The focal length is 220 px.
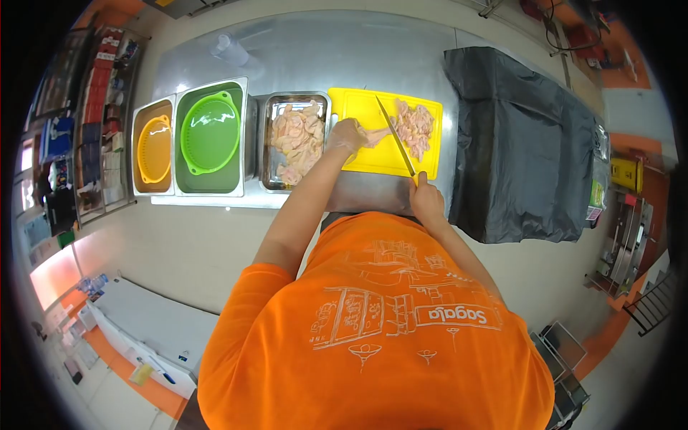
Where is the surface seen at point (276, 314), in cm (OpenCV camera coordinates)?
(-8.0, 10.7, 21.9)

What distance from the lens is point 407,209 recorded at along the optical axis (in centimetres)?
67.9

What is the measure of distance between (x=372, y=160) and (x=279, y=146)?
0.275m

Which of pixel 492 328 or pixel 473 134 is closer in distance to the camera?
pixel 492 328

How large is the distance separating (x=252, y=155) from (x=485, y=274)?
0.702 metres

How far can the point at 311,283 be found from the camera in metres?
0.249

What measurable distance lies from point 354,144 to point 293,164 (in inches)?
8.07

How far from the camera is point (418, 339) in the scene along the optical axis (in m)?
0.192

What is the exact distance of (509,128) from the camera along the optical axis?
0.454 m

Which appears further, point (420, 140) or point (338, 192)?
point (338, 192)

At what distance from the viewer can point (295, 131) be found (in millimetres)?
566

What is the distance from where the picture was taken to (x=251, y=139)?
577 millimetres

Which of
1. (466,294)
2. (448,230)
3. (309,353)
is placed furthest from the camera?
(448,230)

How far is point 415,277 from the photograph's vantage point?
28.5 cm

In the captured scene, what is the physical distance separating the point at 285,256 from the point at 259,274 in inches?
3.47

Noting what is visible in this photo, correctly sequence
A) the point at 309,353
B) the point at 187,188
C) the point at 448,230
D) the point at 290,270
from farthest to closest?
the point at 187,188
the point at 448,230
the point at 290,270
the point at 309,353

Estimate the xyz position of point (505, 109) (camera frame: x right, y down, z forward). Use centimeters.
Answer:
(43.5, -30.1, 43.3)

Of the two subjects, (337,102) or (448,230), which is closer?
(448,230)

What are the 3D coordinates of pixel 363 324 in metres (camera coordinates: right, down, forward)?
(0.016, 0.111, 0.211)

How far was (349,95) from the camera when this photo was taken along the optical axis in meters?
0.561

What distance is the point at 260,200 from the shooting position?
669mm

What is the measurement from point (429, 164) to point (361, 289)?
19.61 inches

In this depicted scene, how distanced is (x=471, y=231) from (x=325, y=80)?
2.057 ft
